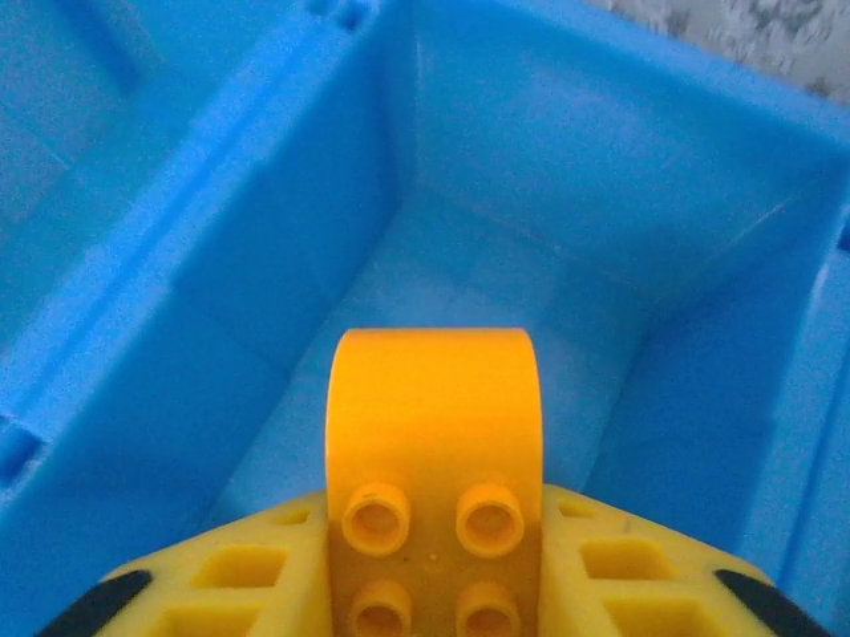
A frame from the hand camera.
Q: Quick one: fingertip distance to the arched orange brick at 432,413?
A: It measures 2.9 cm.
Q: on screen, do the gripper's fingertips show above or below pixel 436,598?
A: The gripper's fingertips appear above pixel 436,598 in the image.
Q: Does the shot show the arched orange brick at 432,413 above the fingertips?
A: Yes.
